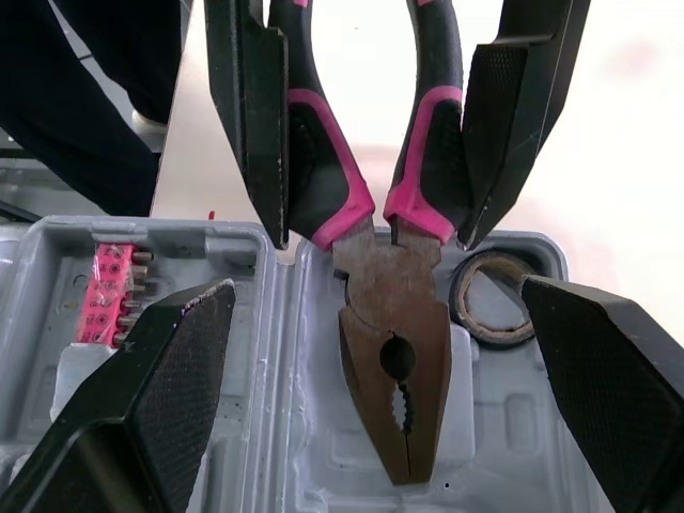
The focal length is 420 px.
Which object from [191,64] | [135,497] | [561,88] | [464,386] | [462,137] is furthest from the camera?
[191,64]

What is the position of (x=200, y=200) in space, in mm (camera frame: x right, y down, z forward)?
(-75, -31, 220)

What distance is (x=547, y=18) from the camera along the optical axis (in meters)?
0.084

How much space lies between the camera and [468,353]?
0.579 feet

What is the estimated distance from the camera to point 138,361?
6.1 centimetres

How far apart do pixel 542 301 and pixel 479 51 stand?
0.200 feet

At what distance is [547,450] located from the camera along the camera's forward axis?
6.58 inches

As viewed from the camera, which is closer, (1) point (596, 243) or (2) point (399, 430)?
(2) point (399, 430)

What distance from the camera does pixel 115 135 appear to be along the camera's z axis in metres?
0.731

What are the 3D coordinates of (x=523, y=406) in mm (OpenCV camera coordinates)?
(76, 62, 174)

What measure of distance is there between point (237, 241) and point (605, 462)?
15.6 centimetres

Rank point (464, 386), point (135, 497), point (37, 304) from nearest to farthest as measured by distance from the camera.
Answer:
point (135, 497) → point (464, 386) → point (37, 304)

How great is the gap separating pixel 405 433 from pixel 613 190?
0.187m

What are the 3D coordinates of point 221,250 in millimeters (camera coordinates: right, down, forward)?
(-54, -4, 189)

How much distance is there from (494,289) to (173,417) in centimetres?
15.7

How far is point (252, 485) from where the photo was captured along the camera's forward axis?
15.9cm

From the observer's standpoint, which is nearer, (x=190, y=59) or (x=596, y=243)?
(x=596, y=243)

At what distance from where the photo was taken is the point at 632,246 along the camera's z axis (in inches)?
7.96

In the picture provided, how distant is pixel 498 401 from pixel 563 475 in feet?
0.114

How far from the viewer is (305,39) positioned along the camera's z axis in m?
0.113

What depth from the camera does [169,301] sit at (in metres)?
0.076

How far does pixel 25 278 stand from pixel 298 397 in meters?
0.138

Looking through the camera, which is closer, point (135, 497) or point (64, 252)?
point (135, 497)
